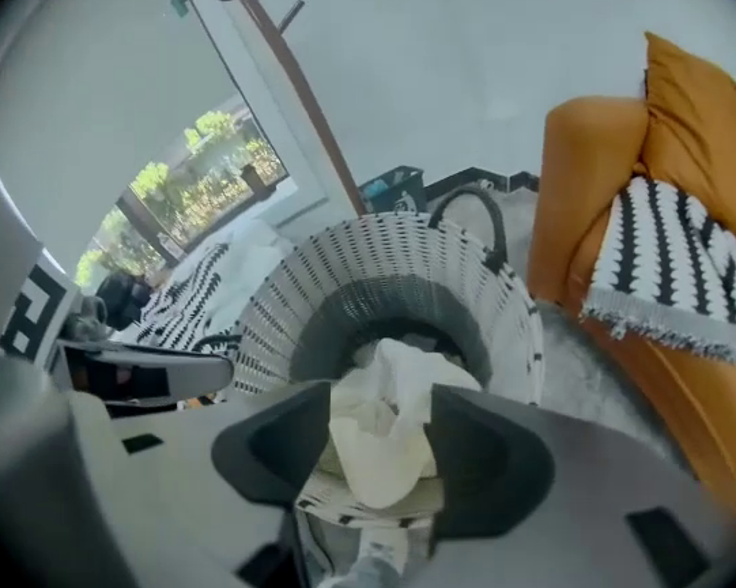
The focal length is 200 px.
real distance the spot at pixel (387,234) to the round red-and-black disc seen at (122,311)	No round red-and-black disc visible.
